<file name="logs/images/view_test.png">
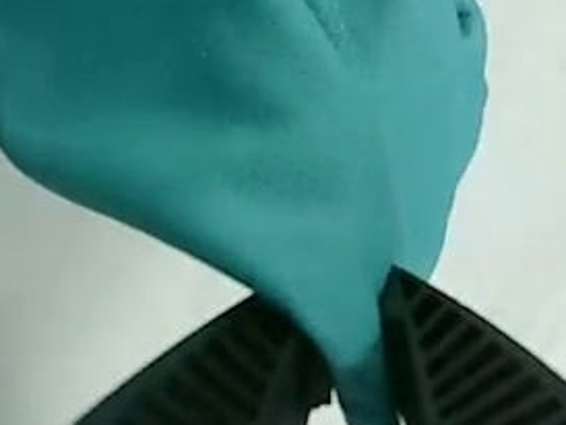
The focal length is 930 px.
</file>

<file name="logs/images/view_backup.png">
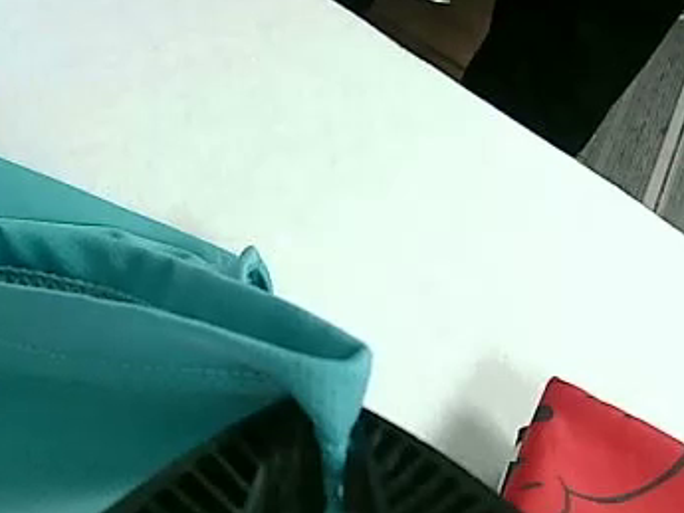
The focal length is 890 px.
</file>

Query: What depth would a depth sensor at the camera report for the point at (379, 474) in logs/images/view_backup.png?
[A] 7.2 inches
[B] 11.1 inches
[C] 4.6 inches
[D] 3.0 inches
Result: C
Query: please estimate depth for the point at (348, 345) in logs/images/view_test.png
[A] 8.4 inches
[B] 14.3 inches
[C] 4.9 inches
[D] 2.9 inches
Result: C
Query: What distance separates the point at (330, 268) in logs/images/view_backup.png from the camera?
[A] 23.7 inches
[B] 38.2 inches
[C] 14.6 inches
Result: C
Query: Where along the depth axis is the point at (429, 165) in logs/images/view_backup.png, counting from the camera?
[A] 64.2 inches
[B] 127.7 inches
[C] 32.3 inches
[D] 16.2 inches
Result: D
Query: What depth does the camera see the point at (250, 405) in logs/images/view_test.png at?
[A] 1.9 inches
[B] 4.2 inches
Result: B
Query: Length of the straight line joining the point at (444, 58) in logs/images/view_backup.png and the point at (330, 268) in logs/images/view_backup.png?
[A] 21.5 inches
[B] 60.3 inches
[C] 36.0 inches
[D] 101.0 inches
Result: C
